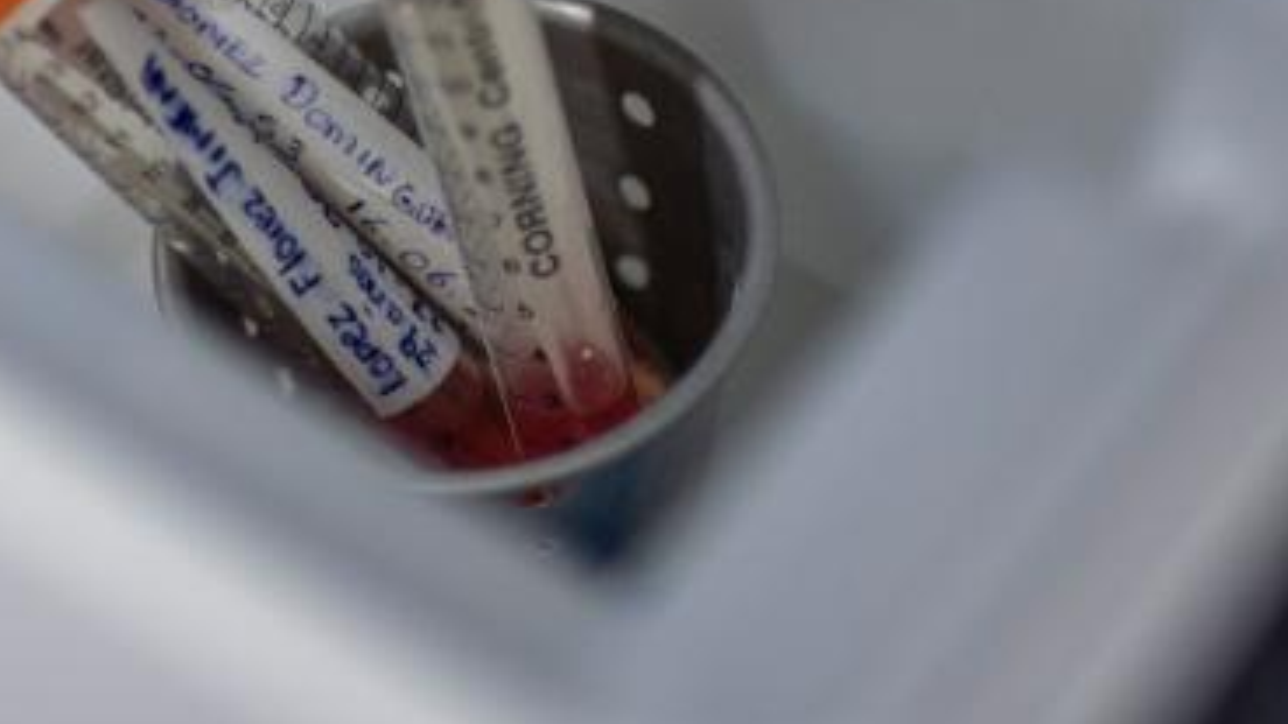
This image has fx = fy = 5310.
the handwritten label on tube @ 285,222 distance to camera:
723 millimetres.
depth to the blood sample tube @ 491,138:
690 millimetres.
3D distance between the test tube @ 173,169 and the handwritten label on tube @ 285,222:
17 millimetres.
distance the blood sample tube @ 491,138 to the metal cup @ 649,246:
80 millimetres.
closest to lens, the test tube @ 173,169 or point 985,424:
Point 985,424.
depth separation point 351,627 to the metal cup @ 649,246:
225 millimetres.
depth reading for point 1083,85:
707 millimetres.
